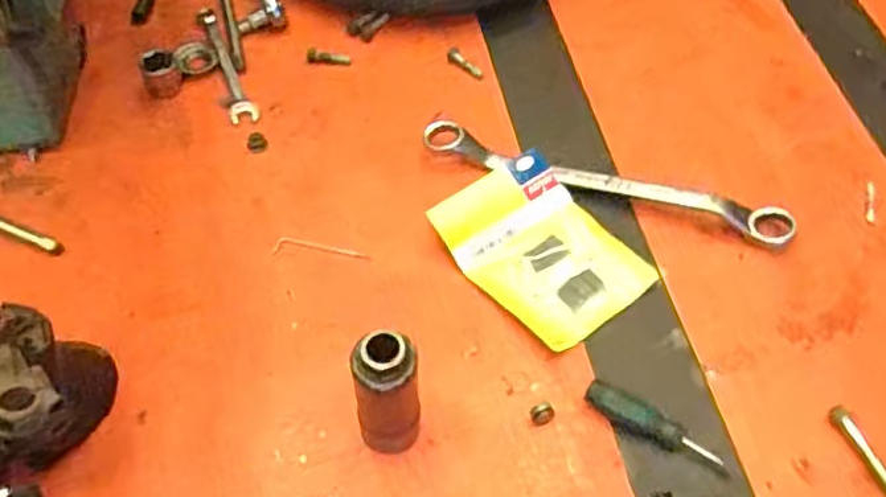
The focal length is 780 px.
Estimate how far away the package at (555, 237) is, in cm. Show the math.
Opposite edges: (469, 184), (608, 321)
Actual size across the view ≈ 19.8 cm
Size in the image = √((608 - 469)² + (321 - 184)²) = 195 px
Distance = focal length · actual size / size in the image = 780 · 19.8 / 195 = 79.2 cm
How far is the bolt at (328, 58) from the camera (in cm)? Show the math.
Opposite edges: (306, 56), (351, 59)
Actual size across the view ≈ 5.6 cm
Size in the image = √((351 - 306)² + (59 - 56)²) = 45 px
Distance = focal length · actual size / size in the image = 780 · 5.6 / 45 = 97.1 cm
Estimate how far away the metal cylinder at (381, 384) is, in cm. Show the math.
Opposite edges: (382, 330), (389, 453)
Actual size across the view ≈ 10.1 cm
Size in the image = √((389 - 382)² + (453 - 330)²) = 123 px
Distance = focal length · actual size / size in the image = 780 · 10.1 / 123 = 64.0 cm
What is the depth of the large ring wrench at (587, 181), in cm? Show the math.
Opposite edges: (422, 130), (796, 233)
Actual size across the view ≈ 41.6 cm
Size in the image = √((796 - 422)² + (233 - 130)²) = 388 px
Distance = focal length · actual size / size in the image = 780 · 41.6 / 388 = 83.6 cm
